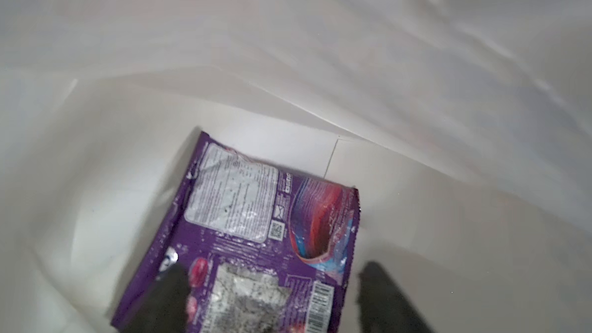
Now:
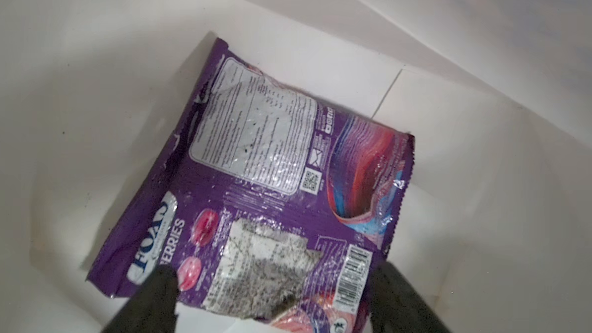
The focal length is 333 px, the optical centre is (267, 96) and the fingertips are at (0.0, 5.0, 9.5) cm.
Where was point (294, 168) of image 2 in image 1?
[263, 221]
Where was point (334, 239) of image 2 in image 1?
[300, 277]
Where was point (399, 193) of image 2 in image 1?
[352, 237]
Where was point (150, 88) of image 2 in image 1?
[154, 171]
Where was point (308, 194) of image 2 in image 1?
[276, 241]
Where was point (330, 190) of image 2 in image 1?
[292, 237]
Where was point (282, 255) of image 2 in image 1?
[259, 292]
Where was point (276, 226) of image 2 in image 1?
[252, 268]
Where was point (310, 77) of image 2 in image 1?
[271, 150]
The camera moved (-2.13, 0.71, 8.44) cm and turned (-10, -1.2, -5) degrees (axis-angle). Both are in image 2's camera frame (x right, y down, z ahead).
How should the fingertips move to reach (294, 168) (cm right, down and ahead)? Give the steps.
Match in image 1: (263, 221)
Lens distortion: small
Without the rotation = (263, 221) rotated by (10, 1.2, 5) degrees = (262, 158)
Shift in x = 262 − 294 = -32 px
Pixels from centre = 262 − 267 = -5 px
Depth = (focal length × move right − pixels from centre × move ahead) / shift = (333 × (-2.13) − (-5) × 8.44) / (-32) = (-709.29 − (-42.2)) / (-32) = -667.09 / (-32) = 20.8 cm
Right of the camera ≈ 1.7 cm
Down from the camera ≈ 4.2 cm
From the fingertips = (right, down, depth) − fingertips = (1.7, 4.2, 20.8) − (0.0, 5.0, 9.5) = (1.7, -0.8, 11.3) cm
Between the fingers? no
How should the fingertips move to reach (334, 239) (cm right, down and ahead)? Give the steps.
Match in image 1: (300, 277)
Lens distortion: small
Without the rotation = (300, 277) rotated by (10, 1.2, 5) degrees = (292, 210)
Shift in x = 292 − 334 = -42 px
Pixels from centre = 292 − 267 = 25 px
Depth = (focal length × move right − pixels from centre × move ahead) / shift = (333 × (-2.13) − 25 × 8.44) / (-42) = (-709.29 − 211) / (-42) = -920.29 / (-42) = 21.9 cm
Right of the camera ≈ 4.4 cm
Down from the camera ≈ 8.8 cm
From the fingertips = (right, down, depth) − fingertips = (4.4, 8.8, 21.9) − (0.0, 5.0, 9.5) = (4.4, 3.8, 12.4) cm
Between the fingers? no
